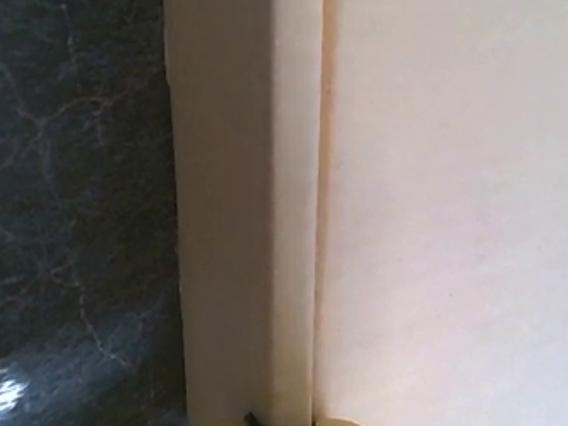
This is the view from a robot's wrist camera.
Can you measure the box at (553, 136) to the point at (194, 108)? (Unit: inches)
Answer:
2.2
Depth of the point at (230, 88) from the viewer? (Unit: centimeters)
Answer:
8.4
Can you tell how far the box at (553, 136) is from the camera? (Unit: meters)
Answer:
0.106
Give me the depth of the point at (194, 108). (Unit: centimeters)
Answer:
9.7
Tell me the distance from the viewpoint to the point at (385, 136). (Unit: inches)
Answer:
3.4
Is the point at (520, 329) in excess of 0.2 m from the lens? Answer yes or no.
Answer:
No.
